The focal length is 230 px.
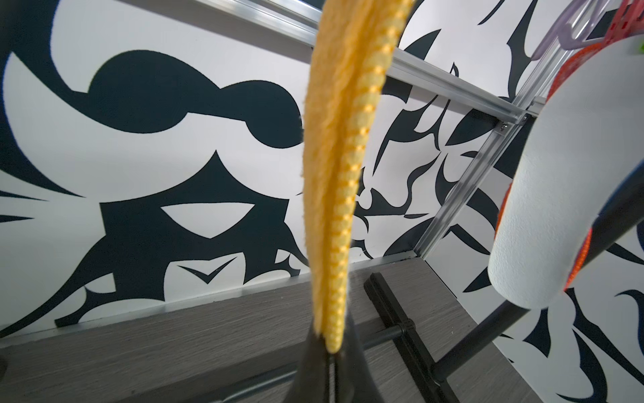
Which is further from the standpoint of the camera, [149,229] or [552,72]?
[552,72]

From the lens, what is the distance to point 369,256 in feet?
1.978

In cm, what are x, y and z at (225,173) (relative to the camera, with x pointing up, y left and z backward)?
(2.6, 13.9, -30.5)

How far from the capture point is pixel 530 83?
0.482 metres

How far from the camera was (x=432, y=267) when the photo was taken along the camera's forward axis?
69.6cm

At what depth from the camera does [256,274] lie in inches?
17.16

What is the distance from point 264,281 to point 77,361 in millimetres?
255

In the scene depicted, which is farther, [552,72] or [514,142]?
[514,142]

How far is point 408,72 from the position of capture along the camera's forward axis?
306mm

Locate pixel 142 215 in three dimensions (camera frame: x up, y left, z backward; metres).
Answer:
(-0.025, 0.235, -0.284)

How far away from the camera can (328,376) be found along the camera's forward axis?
63mm

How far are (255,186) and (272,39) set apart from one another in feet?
0.591

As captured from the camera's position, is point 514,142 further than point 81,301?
Yes

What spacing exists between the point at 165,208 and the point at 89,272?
0.123m

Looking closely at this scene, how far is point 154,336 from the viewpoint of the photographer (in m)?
0.315

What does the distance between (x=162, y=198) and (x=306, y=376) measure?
305mm

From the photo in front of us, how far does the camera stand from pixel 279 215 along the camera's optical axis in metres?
0.389

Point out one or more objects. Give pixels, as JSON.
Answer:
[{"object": "fuzzy orange insole", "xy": [334, 157]}]
